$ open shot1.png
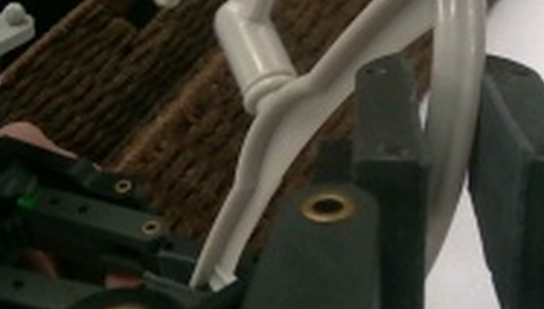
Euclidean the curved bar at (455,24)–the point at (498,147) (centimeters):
2
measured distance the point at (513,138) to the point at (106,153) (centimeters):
53
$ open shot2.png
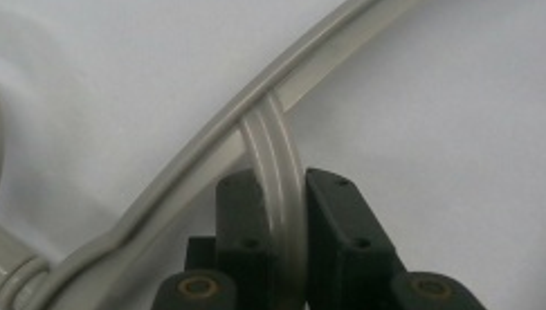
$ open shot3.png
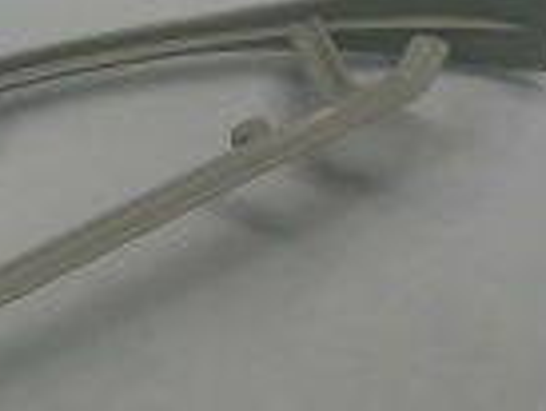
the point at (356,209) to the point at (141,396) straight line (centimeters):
8
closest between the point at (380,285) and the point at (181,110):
point at (380,285)
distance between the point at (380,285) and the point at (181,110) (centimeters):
9
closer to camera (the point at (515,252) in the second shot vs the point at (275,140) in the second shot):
point at (275,140) in the second shot
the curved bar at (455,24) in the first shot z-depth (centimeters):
9
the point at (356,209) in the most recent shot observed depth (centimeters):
24
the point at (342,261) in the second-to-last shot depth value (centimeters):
8
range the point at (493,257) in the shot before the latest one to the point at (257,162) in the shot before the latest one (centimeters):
6
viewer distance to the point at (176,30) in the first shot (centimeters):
57
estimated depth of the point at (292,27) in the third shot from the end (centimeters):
33
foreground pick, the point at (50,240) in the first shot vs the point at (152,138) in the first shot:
point at (50,240) in the first shot
